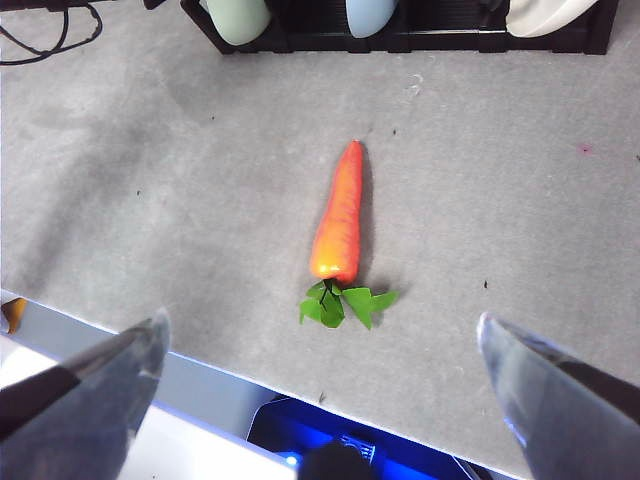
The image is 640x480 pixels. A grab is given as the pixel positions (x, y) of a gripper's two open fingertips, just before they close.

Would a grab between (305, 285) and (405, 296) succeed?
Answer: Yes

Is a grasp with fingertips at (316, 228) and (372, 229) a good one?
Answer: Yes

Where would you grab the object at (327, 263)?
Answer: [[316, 226], [374, 234]]

